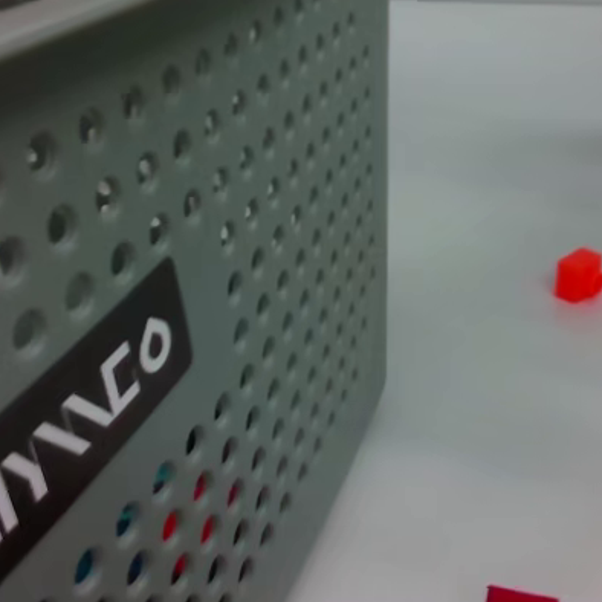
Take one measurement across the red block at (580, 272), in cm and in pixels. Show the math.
True span: about 2.0 cm
Endpoints: (580, 249), (580, 301)
Span in the image = 301 - 249 = 52 px
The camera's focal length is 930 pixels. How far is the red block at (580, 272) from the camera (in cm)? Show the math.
Distance from the camera = focal length * true span / span in the image = 930 * 2.0 / 52 = 35.8 cm
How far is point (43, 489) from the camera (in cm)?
12.6
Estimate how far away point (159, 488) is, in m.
0.156
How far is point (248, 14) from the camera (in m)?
0.162
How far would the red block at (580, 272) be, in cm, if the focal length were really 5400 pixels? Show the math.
Distance from the camera = focal length * true span / span in the image = 5400 * 2.0 / 52 = 207.7 cm
